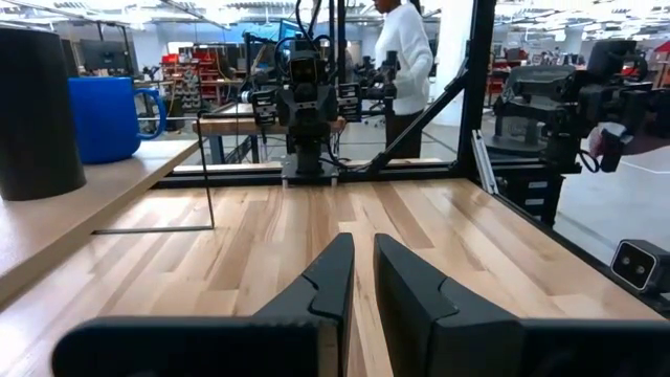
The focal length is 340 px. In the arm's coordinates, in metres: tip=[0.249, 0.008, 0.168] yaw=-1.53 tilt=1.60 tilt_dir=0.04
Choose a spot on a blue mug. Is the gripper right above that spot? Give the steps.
Blue mug: at (110, 136)
Spot straight below the gripper: below the picture
Offset right in the picture ≈ -0.272 m
Offset up in the picture ≈ 0.282 m
Picture right, in the arm's axes = (cos(yaw), sin(yaw)) = (cos(-1.53), sin(-1.53)) = (0.041, -0.999)
Picture up, in the arm's axes = (-sin(yaw), cos(yaw)) = (0.999, 0.041)
Move = offset right * picture right + offset up * picture up = -0.272 * (0.041, -0.999) + 0.282 * (0.999, 0.041) = (0.271, 0.283) m
New position = tip + move = (0.249, 0.008) + (0.271, 0.283) = (0.520, 0.291) m
Distance to move = sqrt(0.271^2 + 0.283^2) = 0.392 m
Lined up (within 0.02 m)? 0.392 >= 0.02, so no
